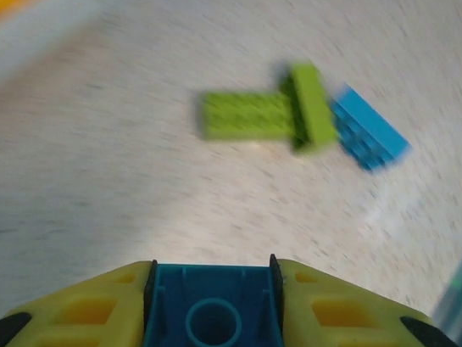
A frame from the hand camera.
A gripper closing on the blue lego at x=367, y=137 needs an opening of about 35 millimetres.
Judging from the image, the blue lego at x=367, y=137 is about 59 millimetres long.
